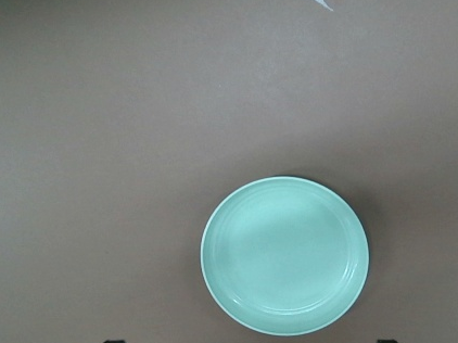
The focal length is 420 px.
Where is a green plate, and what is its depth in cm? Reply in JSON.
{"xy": [283, 245], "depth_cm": 50.7}
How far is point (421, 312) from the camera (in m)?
0.523
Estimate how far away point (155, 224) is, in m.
0.516
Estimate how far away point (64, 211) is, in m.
0.518
